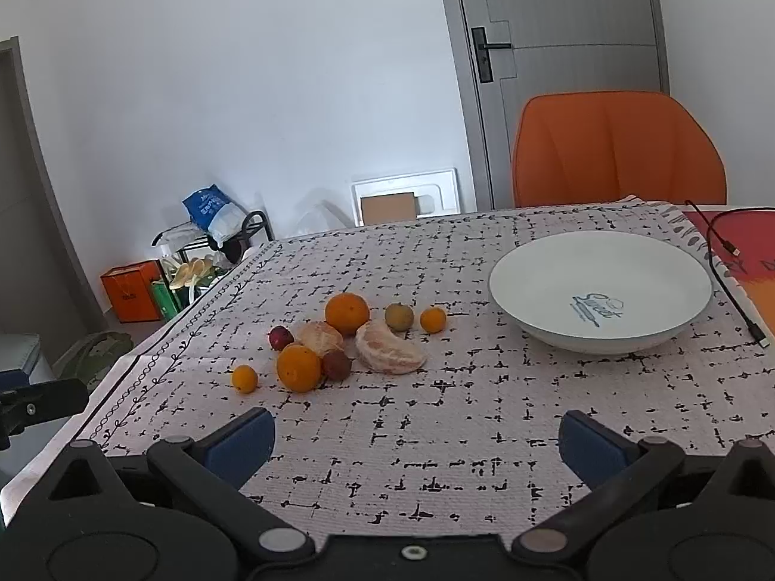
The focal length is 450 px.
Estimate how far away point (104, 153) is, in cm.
202.8
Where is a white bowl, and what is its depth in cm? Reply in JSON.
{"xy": [585, 291], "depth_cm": 42.3}
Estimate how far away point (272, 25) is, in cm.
162.2
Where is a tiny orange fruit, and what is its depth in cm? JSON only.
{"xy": [244, 379], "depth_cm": 37.8}
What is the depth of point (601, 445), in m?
0.10
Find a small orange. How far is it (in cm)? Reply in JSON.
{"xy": [297, 363], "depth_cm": 36.1}
